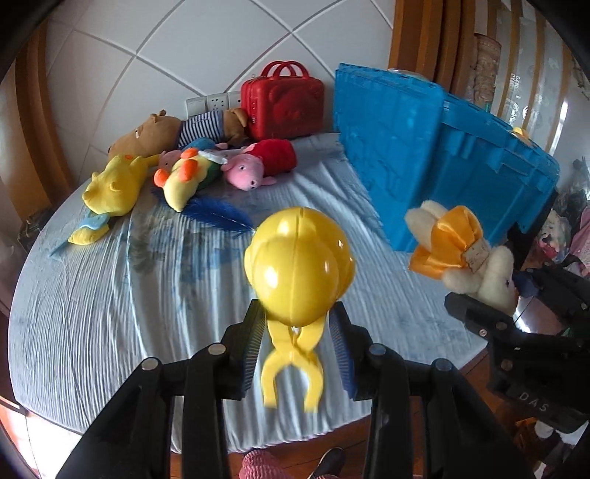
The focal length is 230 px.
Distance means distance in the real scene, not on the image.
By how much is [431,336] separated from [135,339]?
0.465 m

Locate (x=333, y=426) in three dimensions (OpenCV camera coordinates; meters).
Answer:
(0.048, 0.220, 0.216)

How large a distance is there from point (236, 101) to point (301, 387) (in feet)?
3.017

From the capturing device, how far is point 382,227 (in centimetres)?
45.2

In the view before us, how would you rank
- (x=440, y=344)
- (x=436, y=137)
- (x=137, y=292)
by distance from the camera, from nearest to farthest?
(x=436, y=137) < (x=440, y=344) < (x=137, y=292)

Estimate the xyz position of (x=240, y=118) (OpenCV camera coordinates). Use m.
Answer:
(-0.174, -0.417, 0.620)

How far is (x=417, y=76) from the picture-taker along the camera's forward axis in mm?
328

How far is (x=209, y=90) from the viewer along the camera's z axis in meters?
0.664

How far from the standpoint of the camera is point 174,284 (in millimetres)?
342

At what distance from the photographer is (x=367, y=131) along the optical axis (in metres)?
0.371

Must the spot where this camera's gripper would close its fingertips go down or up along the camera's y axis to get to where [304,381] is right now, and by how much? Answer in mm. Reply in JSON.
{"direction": "down", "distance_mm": 135}

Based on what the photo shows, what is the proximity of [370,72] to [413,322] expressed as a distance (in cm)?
47.0

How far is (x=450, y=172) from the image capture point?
0.256 metres

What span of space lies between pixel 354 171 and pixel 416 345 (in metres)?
0.490

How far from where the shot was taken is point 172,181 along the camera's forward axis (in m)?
0.413

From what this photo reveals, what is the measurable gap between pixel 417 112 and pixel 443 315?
32.2cm

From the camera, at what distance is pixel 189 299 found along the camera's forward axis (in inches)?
12.81

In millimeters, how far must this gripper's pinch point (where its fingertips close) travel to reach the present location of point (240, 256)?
276

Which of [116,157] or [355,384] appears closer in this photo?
[355,384]

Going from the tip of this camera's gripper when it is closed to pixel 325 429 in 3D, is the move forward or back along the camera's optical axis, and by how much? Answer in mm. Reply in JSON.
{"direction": "forward", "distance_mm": 82}

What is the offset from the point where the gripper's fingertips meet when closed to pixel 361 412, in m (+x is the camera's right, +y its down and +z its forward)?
(0.086, 0.175, 0.096)

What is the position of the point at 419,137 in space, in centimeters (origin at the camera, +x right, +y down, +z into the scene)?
(15.2, -13.7, 22.2)

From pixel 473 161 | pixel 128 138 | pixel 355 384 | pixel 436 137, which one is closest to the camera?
pixel 355 384

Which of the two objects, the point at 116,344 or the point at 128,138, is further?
the point at 128,138

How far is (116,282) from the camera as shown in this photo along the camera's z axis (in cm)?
33.0

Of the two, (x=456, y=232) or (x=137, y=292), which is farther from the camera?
(x=137, y=292)

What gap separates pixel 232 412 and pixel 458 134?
442mm
